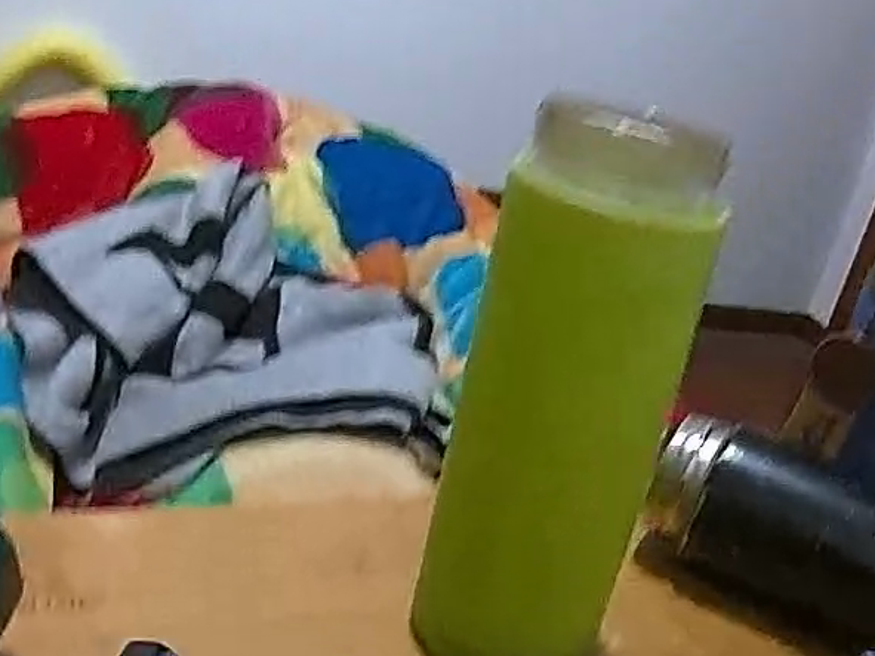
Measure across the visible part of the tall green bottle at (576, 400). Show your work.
Real size ~ 5.9 cm
Opposite edges: (466, 370), (663, 425)
Size in pixels = sqrt((663 - 466)**2 + (425 - 370)**2) = 205 px
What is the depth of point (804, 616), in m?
0.37
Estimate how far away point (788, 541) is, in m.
0.34
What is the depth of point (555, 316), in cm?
23.8
